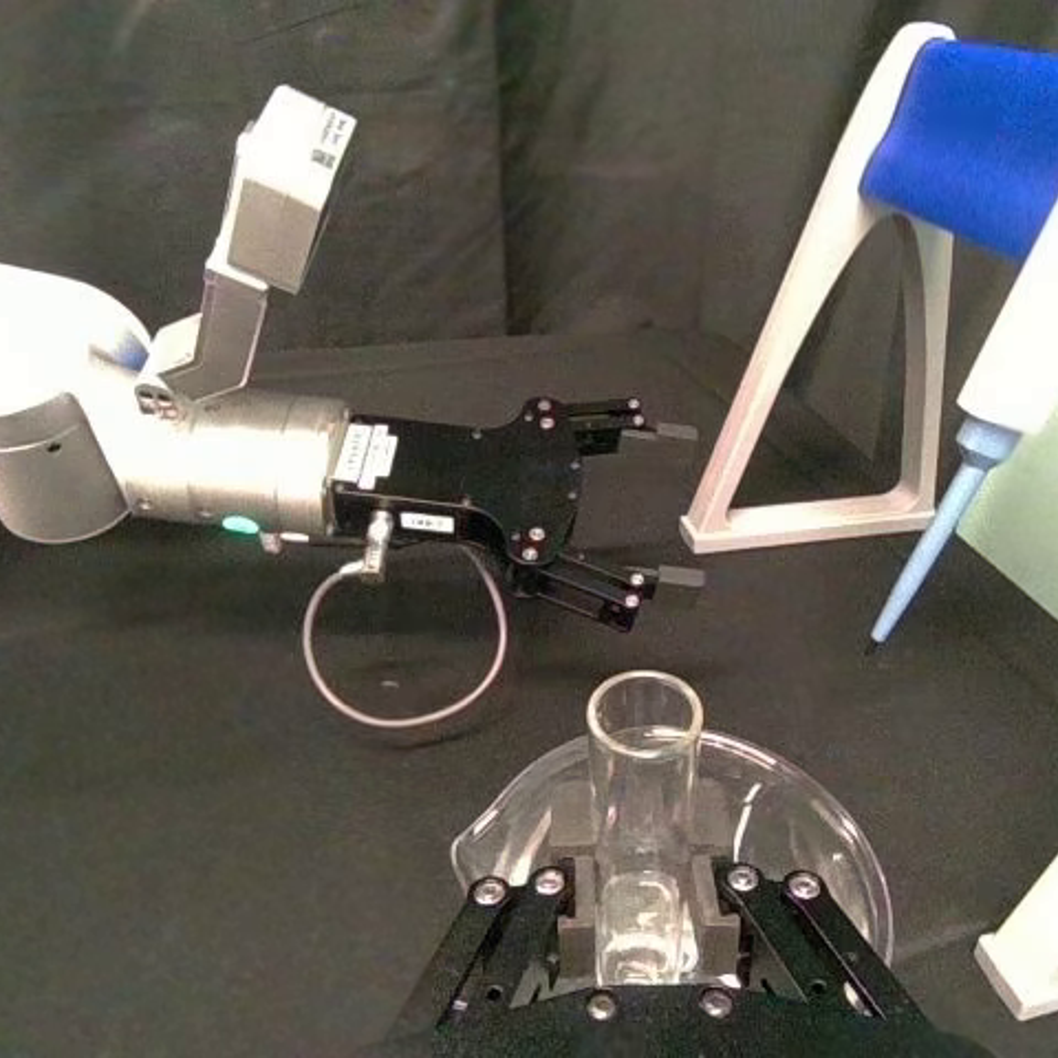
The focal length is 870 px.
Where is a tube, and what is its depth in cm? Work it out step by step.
Position in the image: (644, 715)
Edge pixels: (598, 827), (688, 827)
Apparent size = 688 - 598 = 90 px
Actual size ≈ 1.5 cm
Depth = focal length × actual size / apparent size = 870 × 1.5 / 90 = 14.5 cm
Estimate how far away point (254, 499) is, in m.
0.330
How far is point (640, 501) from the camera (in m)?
0.552
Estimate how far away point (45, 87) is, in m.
0.592
